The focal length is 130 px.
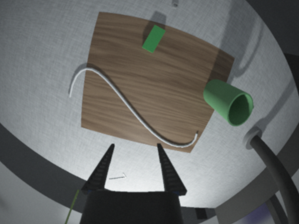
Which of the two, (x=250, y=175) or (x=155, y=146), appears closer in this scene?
(x=155, y=146)

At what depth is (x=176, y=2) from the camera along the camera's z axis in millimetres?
198

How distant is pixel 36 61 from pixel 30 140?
12.77 inches

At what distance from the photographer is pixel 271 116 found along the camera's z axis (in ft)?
1.08

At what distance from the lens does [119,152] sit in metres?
0.36

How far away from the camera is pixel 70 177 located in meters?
1.81

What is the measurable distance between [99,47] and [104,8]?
91 mm

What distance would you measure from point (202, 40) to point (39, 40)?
40.1 centimetres

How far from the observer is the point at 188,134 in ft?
1.10

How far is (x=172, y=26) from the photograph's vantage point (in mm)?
223

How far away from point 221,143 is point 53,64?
0.53m

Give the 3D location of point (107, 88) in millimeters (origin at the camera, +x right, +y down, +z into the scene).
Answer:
(-95, -55, 274)

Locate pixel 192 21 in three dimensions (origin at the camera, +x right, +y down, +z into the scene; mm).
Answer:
(96, -193, 217)

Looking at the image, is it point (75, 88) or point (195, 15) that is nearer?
point (195, 15)

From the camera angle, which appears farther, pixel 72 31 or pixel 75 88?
pixel 75 88

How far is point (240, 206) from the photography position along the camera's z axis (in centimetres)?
47.8

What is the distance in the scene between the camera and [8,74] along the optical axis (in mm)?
225
